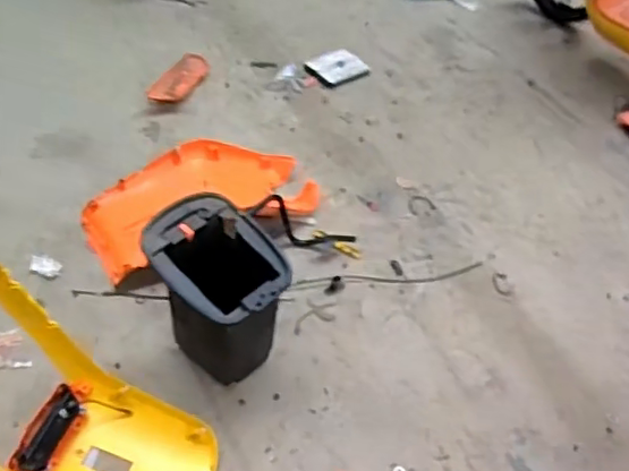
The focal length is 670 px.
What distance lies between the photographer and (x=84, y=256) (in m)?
1.69

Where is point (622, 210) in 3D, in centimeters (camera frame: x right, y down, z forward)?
(87.1, -6.6, 208.3)

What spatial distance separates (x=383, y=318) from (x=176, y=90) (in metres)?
1.04

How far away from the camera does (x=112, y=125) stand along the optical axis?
1.99 meters

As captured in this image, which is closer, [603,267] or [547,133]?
[603,267]

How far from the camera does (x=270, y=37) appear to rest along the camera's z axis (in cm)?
245.5

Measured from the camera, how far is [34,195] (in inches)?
69.30

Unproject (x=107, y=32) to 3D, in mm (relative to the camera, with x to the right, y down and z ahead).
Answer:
(-736, -718, 2329)

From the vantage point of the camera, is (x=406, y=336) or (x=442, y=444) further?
(x=406, y=336)

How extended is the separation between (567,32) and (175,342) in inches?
77.73

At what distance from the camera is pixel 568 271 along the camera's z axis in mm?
1875

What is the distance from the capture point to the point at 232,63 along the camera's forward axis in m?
2.33

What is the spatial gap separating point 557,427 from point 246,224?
2.719 ft

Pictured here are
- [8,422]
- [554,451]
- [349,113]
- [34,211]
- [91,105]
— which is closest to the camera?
[8,422]

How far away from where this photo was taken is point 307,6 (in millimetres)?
2624

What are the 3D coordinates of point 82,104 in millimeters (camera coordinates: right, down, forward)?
(-706, -397, 1972)

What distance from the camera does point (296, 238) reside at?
1834 millimetres

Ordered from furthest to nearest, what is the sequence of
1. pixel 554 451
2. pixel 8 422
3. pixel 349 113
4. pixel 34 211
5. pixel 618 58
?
pixel 618 58 → pixel 349 113 → pixel 34 211 → pixel 554 451 → pixel 8 422

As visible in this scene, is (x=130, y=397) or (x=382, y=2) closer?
(x=130, y=397)

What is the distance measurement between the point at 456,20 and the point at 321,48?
0.56 meters

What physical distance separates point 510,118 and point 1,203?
5.324ft

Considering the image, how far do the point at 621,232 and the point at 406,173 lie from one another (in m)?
0.61

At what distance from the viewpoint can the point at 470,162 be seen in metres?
2.16
